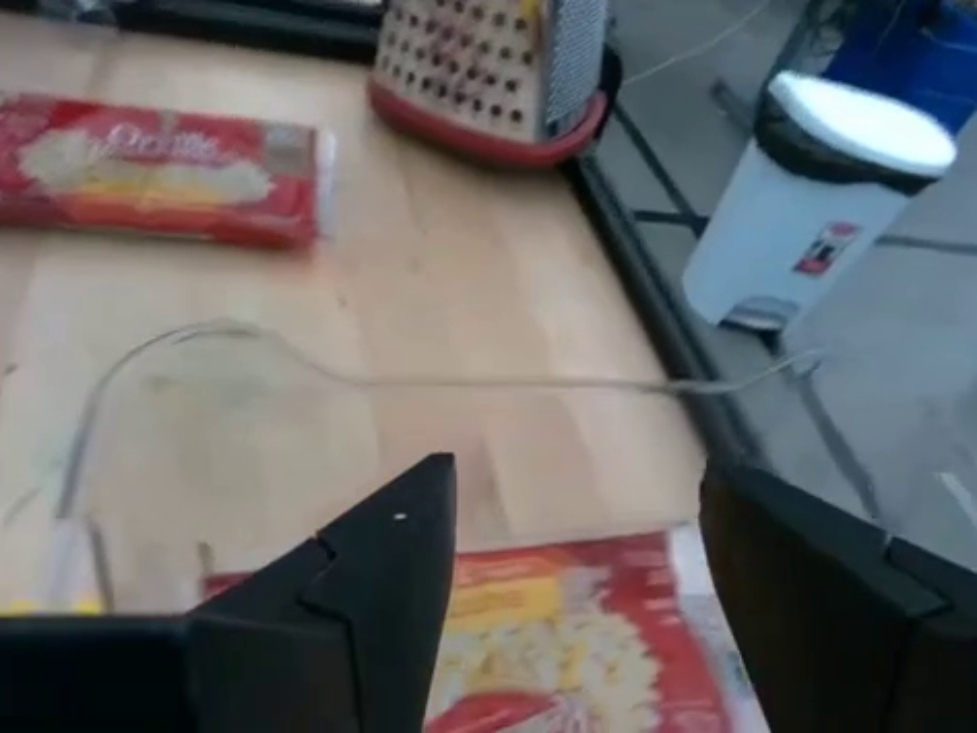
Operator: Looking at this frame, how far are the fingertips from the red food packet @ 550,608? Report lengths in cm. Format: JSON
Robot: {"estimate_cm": 10.8}
